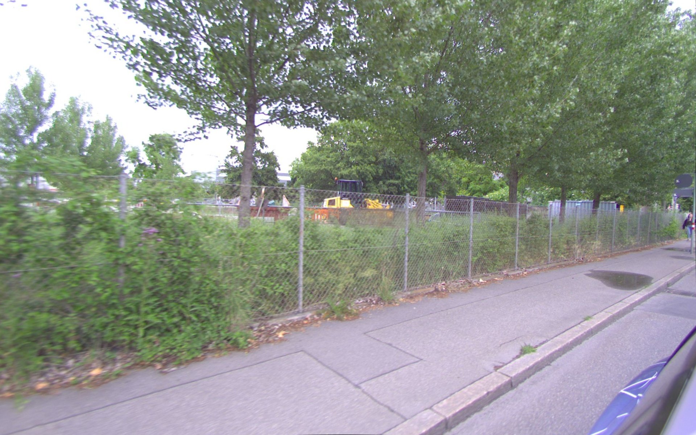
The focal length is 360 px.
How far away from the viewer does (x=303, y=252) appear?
454cm

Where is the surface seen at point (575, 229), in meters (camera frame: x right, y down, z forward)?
(7.37, 0.48, 11.43)

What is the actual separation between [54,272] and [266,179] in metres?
48.0

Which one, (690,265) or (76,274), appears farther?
(690,265)

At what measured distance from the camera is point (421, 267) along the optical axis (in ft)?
21.6

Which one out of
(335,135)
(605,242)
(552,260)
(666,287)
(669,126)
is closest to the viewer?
(335,135)

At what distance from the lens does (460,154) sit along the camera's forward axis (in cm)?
876

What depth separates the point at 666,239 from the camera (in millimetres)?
19600

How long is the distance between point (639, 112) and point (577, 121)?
5271 millimetres

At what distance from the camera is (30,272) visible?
2.95m

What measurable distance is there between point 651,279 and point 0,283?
11261 millimetres

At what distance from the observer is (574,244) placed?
1103cm

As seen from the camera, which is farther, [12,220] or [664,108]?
[664,108]

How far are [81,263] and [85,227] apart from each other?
36 centimetres

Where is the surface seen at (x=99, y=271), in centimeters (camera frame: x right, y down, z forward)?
(-214, 49, 316)

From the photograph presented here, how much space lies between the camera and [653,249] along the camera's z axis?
1501 centimetres

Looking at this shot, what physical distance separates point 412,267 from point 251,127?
12.9 ft

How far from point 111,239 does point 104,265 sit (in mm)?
234

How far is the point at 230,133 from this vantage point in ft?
16.7

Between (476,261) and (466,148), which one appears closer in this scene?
(476,261)

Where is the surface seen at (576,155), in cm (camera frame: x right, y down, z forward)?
(779, -186, 1202)

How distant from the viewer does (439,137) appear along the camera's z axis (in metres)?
9.99

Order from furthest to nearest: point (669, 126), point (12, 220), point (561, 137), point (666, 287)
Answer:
point (669, 126) → point (561, 137) → point (666, 287) → point (12, 220)
